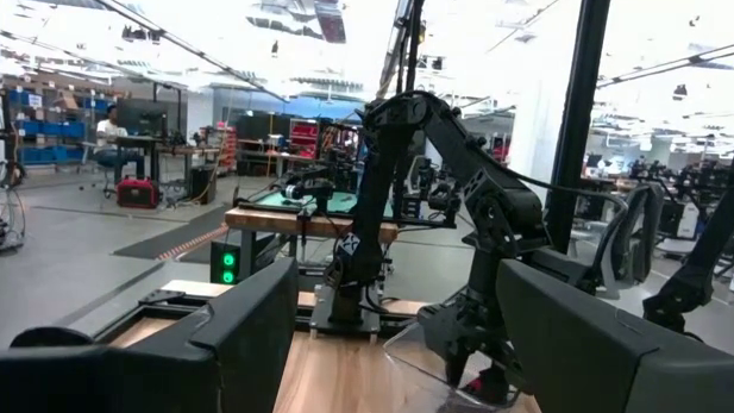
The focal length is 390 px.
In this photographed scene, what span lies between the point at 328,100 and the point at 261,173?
141.8cm

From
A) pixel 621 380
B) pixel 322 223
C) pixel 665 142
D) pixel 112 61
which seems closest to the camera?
pixel 621 380

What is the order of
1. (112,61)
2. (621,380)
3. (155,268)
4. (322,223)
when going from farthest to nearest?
(112,61)
(155,268)
(322,223)
(621,380)

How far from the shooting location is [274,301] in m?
0.084

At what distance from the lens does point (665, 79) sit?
441.4 cm

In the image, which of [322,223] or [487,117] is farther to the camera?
[487,117]

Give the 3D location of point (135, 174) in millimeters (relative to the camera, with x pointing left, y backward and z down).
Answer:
(3173, -5294, -439)

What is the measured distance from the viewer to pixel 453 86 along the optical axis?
4.973m

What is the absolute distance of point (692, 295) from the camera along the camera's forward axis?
66.8 cm

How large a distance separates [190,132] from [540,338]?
6.089 metres

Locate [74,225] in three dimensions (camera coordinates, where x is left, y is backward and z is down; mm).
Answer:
(3090, -4076, 202)

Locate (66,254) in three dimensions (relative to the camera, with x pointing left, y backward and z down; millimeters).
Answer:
(2535, -3250, 402)

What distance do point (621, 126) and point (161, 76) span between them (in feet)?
20.107

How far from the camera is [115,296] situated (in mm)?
2568

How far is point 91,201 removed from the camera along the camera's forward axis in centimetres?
500.8

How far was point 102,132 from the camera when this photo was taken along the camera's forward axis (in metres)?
5.169

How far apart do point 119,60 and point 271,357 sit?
21.513 ft

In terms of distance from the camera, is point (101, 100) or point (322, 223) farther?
point (101, 100)

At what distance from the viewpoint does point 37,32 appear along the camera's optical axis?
492.1 cm

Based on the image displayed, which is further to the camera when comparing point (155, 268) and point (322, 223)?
point (155, 268)

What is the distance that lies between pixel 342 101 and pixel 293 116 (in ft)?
2.310

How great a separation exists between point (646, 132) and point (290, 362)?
5.522 m

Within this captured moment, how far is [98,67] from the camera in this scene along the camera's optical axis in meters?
5.343
